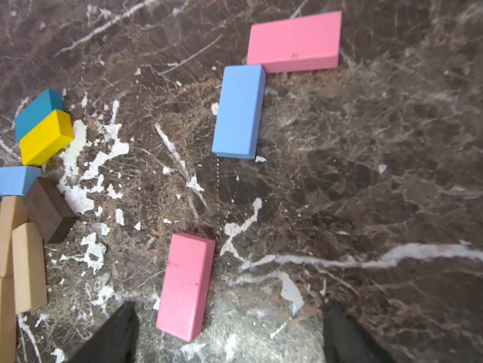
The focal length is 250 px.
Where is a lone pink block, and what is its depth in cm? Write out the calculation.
Position in the image: (185, 286)
Opposite edges: (163, 283), (208, 291)
Apparent size = sqrt((208 - 163)^2 + (291 - 283)^2) = 46 px
Physical size ≈ 3.2 cm
Distance from the camera = focal length * physical size / apparent size = 250 * 3.2 / 46 = 17.4 cm
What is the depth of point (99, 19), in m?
0.27
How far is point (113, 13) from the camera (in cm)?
26.6
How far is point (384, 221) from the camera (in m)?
0.14
